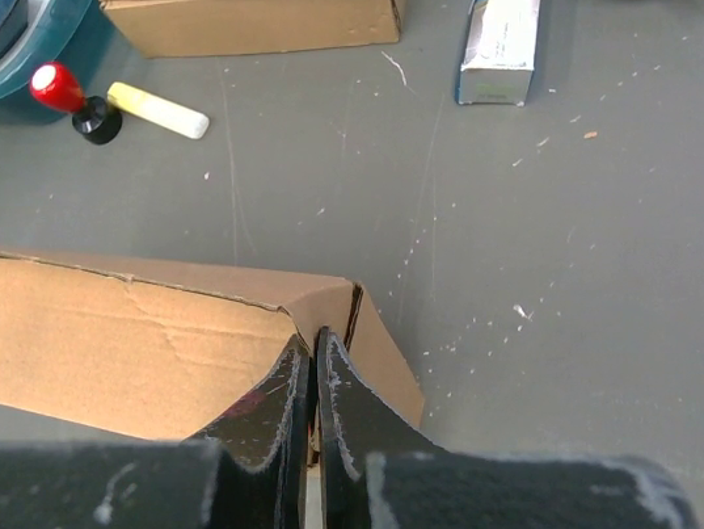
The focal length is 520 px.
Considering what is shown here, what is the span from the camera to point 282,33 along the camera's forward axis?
1.415ft

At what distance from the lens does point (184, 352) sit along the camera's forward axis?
17.3 centimetres

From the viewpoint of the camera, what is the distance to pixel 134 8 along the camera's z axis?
1.434 feet

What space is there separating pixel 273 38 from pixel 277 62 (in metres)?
0.02

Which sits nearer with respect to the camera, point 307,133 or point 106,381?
point 106,381

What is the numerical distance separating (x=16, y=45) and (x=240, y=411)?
543 mm

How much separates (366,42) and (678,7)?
225 millimetres

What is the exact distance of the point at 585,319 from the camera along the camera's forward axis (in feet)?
1.05

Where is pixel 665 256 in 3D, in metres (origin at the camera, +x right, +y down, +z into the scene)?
(0.191, -0.005, 0.320)

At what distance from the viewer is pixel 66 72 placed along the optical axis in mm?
418

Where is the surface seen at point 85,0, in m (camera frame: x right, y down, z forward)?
(-0.239, -0.236, 0.449)

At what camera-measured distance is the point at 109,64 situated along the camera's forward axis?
50.9 centimetres

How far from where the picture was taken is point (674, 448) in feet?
0.94

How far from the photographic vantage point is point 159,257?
420 mm

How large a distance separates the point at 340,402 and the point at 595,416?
0.26m

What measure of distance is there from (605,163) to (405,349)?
181 millimetres

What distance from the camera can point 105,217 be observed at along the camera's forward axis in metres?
0.45

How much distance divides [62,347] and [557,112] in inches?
13.43

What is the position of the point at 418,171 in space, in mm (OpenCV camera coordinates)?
(49, -68, 382)

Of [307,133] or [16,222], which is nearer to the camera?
[307,133]

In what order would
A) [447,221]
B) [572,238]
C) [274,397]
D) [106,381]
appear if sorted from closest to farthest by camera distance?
1. [274,397]
2. [106,381]
3. [572,238]
4. [447,221]

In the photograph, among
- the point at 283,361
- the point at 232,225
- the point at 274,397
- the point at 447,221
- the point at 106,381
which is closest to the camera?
the point at 274,397

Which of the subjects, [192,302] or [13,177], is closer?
[192,302]
